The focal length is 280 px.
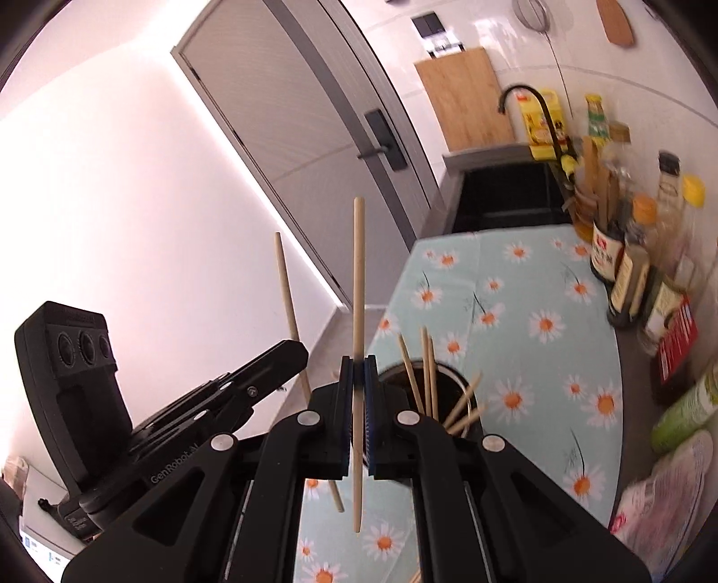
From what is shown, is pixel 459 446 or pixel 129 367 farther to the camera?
pixel 129 367

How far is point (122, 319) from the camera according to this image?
0.902 m

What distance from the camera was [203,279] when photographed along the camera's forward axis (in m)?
1.242

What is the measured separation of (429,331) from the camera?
17.95 inches

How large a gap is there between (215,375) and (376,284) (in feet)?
3.591

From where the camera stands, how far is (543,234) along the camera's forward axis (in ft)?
1.541

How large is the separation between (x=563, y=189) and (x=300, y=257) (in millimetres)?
1521

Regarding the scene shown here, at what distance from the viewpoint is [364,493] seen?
0.302 m

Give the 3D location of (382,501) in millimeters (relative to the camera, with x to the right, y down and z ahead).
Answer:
(34, 264, 285)

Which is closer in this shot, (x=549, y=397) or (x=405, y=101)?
(x=549, y=397)

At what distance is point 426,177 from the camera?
1.038 meters

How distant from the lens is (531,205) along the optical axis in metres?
0.804

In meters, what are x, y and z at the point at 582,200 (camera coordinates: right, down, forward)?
(0.415, -0.178, 0.352)

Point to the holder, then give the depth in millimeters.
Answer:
[451,386], 214 millimeters

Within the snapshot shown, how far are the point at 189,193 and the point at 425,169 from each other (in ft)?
3.707

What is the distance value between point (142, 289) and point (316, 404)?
1.316 meters

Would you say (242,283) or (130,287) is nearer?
(130,287)

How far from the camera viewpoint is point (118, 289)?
34.87 inches
